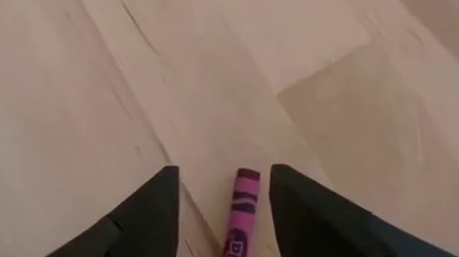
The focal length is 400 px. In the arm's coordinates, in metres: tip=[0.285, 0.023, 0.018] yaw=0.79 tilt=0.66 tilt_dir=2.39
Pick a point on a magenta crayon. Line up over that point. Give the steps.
Magenta crayon: pixel (236, 244)
Where the gripper would land: (223, 189)
Offset right in the picture ≈ 0.003 m
Offset up in the picture ≈ -0.018 m
Picture right, in the arm's axes = (cos(yaw), sin(yaw)) = (cos(0.79), sin(0.79)) = (0.704, 0.710)
Picture up, in the arm's axes = (-sin(yaw), cos(yaw)) = (-0.710, 0.704)
Move = offset right * picture right + offset up * picture up = 0.003 * (0.704, 0.710) + (-0.018) * (-0.710, 0.704) = (0.015, -0.011) m
Target = tip + move = (0.285, 0.023) + (0.015, -0.011) = (0.300, 0.012) m
Length of the move = sqrt(0.015^2 + (-0.011)^2) = 0.019 m
Lined up before moving (within 0.02 m)? 0.019 < 0.02, so yes
